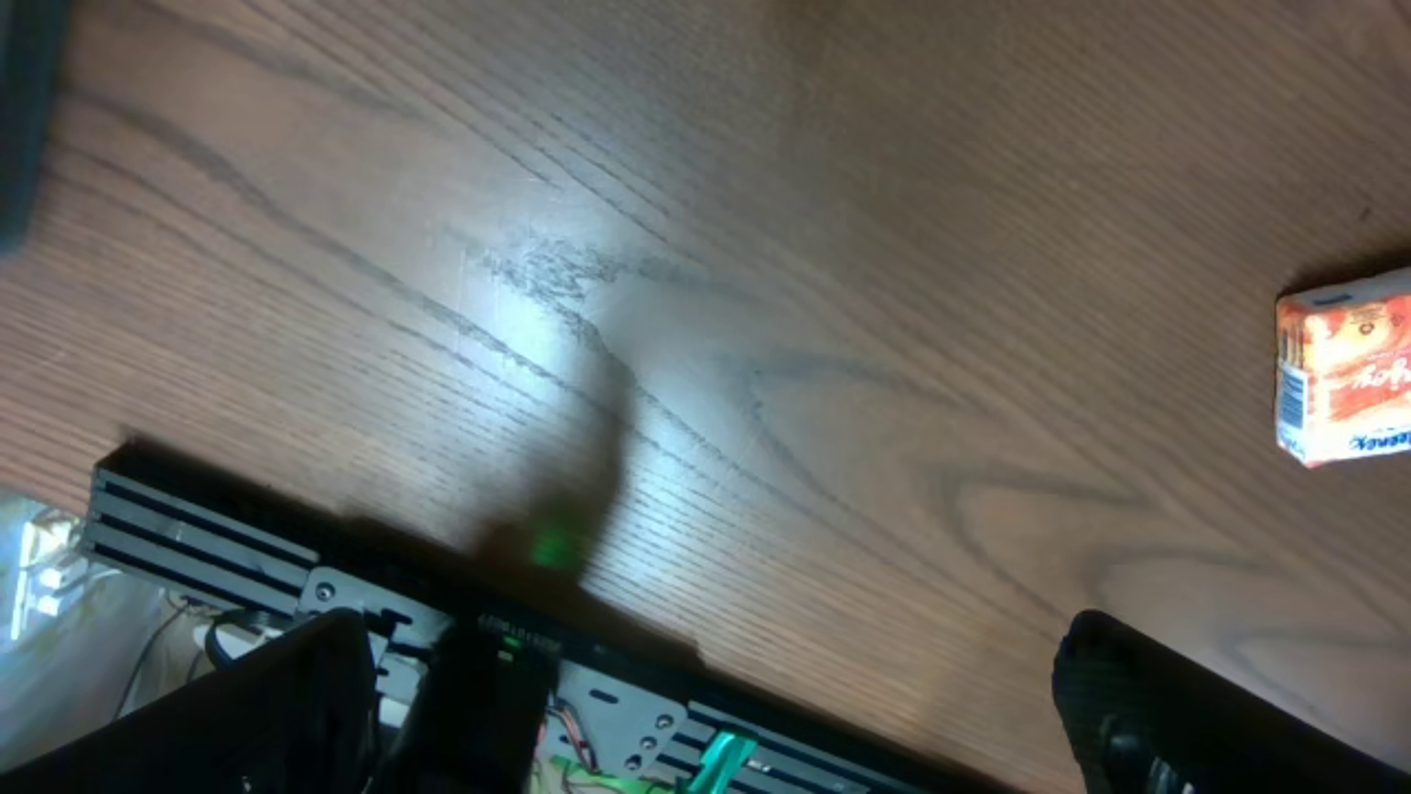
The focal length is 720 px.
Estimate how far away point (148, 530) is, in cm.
33.6
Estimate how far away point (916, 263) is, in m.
0.294
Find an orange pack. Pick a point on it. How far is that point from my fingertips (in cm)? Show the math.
Where the fingertips would meet: pixel (702, 652), depth ≈ 9.5 cm
Orange pack: pixel (1345, 323), depth ≈ 27.6 cm
Ahead = object depth − fingertip depth = 27.6 − 9.5 = 18.1 cm
Right of the fingertips ≈ 24.9 cm
Down from the fingertips ≈ -6.3 cm
Total distance = √(ahead² + right² + down²) = √(18.1² + 24.9² + (-6.3)²) = 31.4 cm
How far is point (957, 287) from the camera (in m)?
0.298
